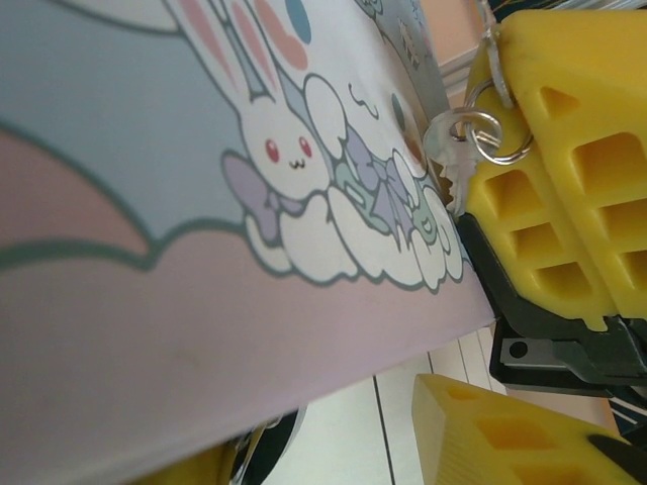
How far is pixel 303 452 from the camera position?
0.475ft

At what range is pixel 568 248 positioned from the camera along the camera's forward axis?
81 mm

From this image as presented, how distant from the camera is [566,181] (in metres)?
0.072

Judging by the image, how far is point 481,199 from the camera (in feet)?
0.285

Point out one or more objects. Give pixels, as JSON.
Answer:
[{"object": "rabbit-printed box", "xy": [202, 222]}, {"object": "ring", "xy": [501, 161]}]

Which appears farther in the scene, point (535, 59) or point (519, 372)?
point (519, 372)

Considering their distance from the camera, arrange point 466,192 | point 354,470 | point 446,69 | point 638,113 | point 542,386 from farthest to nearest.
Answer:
point 446,69 → point 354,470 → point 542,386 → point 466,192 → point 638,113

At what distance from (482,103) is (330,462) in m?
0.142

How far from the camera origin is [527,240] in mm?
89

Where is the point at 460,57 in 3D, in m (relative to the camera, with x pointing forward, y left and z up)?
(0.662, -0.232, 0.313)

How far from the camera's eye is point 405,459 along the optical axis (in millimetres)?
214

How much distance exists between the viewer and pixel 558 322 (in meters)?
0.094

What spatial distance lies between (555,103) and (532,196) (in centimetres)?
2.0

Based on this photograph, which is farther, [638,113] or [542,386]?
[542,386]

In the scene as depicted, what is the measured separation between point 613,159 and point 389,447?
0.177m

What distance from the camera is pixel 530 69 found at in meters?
0.068

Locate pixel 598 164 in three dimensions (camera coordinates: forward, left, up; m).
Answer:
(0.074, -0.052, 0.015)

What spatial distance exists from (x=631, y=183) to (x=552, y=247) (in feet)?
0.064
